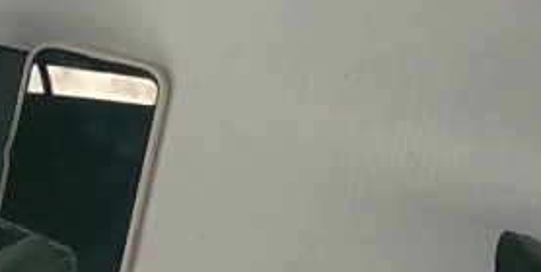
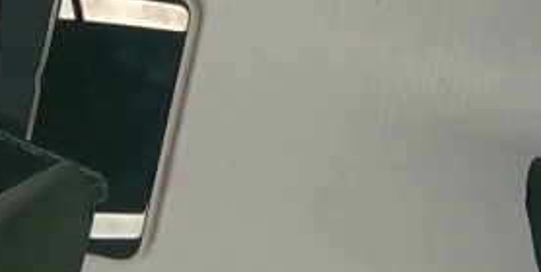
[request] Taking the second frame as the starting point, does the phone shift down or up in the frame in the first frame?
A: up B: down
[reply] B
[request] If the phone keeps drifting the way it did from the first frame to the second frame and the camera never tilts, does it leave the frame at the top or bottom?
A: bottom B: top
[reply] B
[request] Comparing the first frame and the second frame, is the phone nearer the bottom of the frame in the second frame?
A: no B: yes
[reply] A
